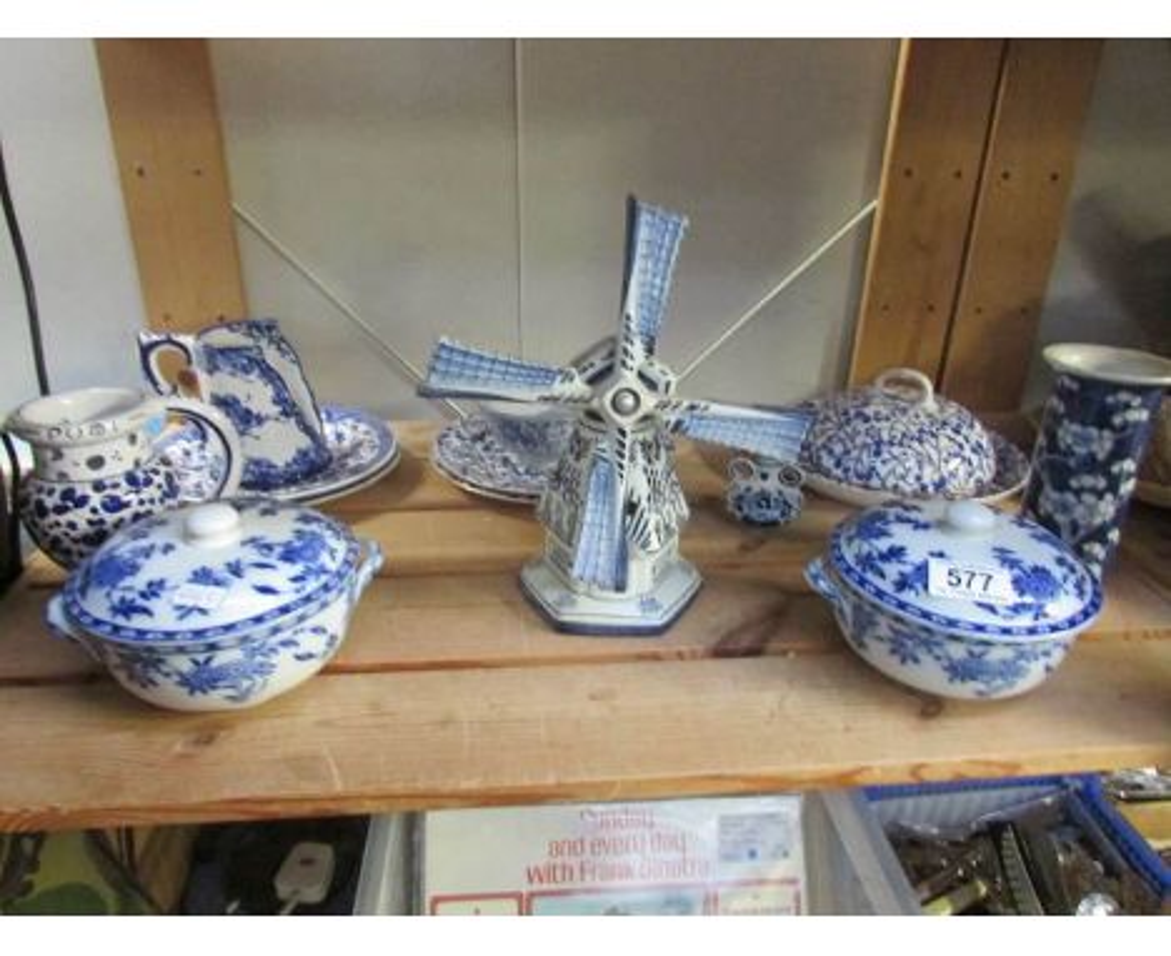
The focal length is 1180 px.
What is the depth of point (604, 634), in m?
0.86
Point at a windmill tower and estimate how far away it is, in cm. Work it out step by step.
Position in the image: (616, 454)
Edges: (611, 629), (631, 198)
Size in pixels = √((631 - 611)² + (629 - 198)²) = 431 px
Physical size ≈ 30.3 cm
Depth = focal length × physical size / size in pixels = 1180 × 30.3 / 431 = 83.0 cm
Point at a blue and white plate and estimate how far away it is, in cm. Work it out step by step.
Position in the image: (339, 479)
Edges: (161, 451), (399, 451)
Size in pixels = 399 - 161 = 238 px
Physical size ≈ 21.4 cm
Depth = focal length × physical size / size in pixels = 1180 × 21.4 / 238 = 106.1 cm
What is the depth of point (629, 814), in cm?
95.3
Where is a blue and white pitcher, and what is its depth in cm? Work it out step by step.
Position in the image: (251, 396)
Edges: (173, 334), (321, 469)
Size in pixels = √((321 - 173)² + (469 - 334)²) = 200 px
Physical size ≈ 17.1 cm
Depth = focal length × physical size / size in pixels = 1180 × 17.1 / 200 = 100.9 cm
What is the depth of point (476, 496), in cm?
105.4
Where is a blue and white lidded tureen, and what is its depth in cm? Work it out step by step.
Position in the image: (216, 601)
Edges: (53, 629), (374, 574)
Size in pixels = √((374 - 53)² + (629 - 574)²) = 326 px
Physical size ≈ 20.8 cm
Depth = focal length × physical size / size in pixels = 1180 × 20.8 / 326 = 75.3 cm
